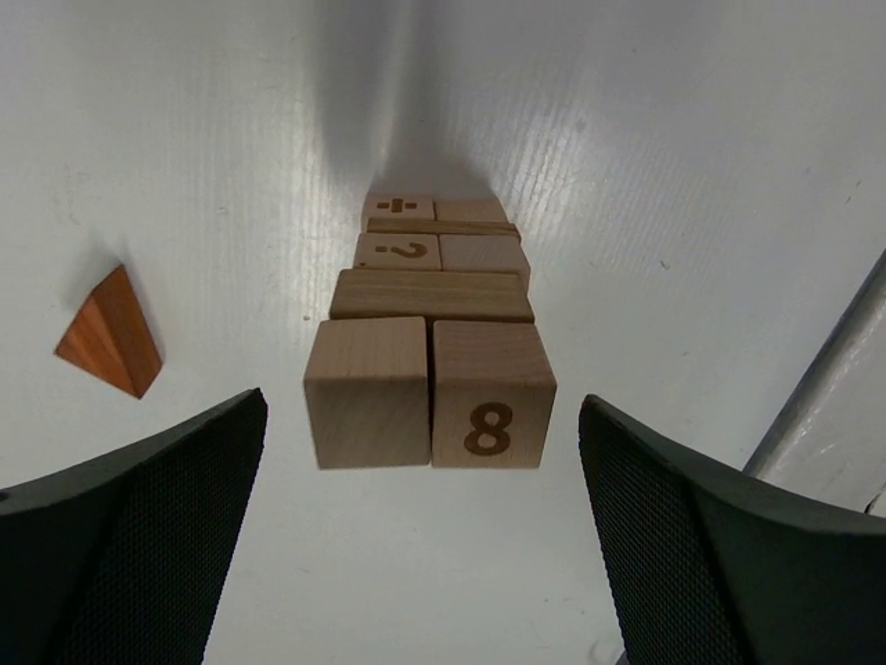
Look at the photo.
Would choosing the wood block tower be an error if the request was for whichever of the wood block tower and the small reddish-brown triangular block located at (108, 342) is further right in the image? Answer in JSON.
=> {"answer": "no"}
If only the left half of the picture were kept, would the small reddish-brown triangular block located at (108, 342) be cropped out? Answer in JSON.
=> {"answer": "no"}
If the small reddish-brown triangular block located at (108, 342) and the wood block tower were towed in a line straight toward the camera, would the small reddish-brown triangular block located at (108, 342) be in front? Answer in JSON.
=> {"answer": "no"}
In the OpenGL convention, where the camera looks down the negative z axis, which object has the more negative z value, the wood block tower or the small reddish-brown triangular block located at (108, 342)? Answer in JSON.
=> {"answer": "the small reddish-brown triangular block"}
